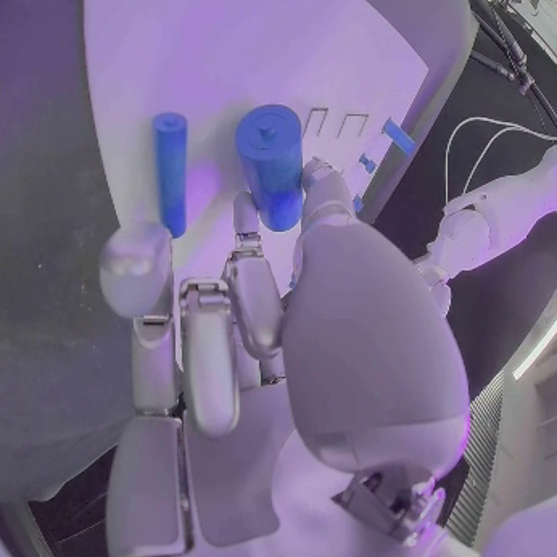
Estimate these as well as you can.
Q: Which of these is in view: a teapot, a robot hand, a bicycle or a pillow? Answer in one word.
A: Hand
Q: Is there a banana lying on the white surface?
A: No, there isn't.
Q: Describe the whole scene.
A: A metallic robot hand reaches over a pale board, with its fingers close to a thick blue cylinder. A thinner blue cylinder stands to the left, and some small blue pieces are on the right. Another robotic arm or hand and some white cables are visible at the right, and the scene has a purple tint.
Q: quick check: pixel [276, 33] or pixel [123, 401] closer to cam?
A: pixel [276, 33]
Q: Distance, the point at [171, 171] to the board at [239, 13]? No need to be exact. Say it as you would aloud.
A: six centimetres
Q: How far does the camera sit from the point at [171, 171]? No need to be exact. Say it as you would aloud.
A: eight centimetres
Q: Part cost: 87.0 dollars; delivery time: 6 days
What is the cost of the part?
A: The part costs 87.0 dollars.
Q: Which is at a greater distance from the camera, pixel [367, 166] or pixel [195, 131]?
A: pixel [367, 166]
